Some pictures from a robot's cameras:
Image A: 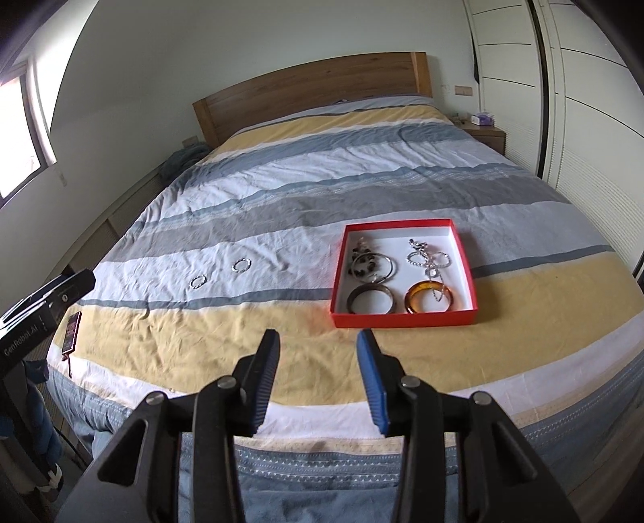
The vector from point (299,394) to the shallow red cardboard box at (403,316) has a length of 6.6 inches.
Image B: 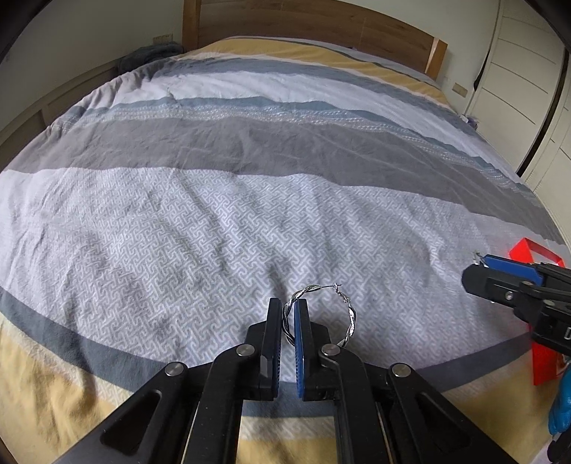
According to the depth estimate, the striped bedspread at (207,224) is 6.8 inches from the camera.
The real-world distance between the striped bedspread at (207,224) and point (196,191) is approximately 1.7 inches.
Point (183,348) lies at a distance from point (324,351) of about 3.5 inches.
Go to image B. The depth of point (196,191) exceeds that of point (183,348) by 3.3 inches.
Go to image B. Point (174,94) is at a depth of 15.5 inches.
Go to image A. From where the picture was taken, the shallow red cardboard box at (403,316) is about 12.0 inches away.
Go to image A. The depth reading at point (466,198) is 19.5 inches.
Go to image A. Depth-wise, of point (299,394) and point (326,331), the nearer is point (299,394).
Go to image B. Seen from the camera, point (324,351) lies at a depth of 2.7 inches.
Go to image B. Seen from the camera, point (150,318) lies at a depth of 4.6 inches.
